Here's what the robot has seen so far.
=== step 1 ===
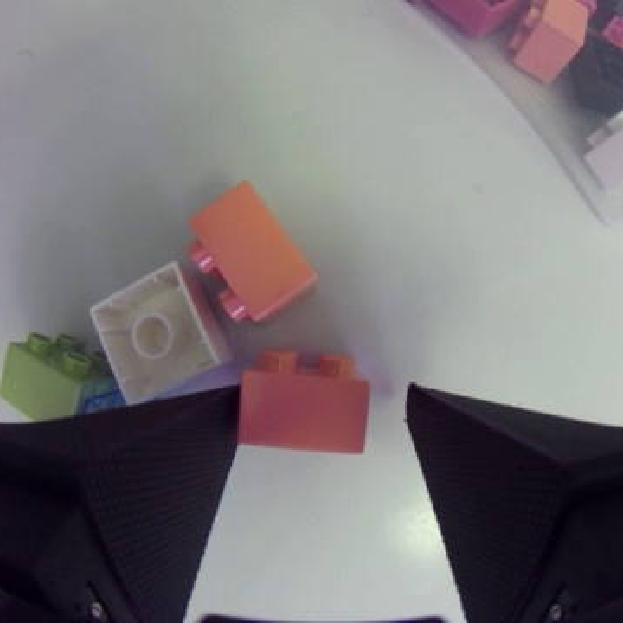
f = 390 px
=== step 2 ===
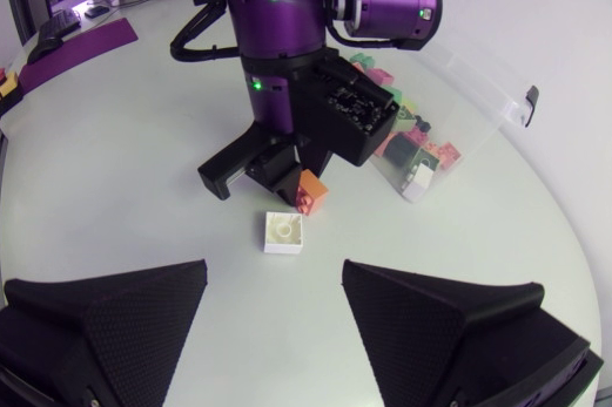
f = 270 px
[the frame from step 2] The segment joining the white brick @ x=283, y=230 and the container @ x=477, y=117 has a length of 19.4 cm.
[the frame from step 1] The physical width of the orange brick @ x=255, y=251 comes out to 2.0 cm.
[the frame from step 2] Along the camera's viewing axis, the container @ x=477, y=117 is 16.1 cm out.
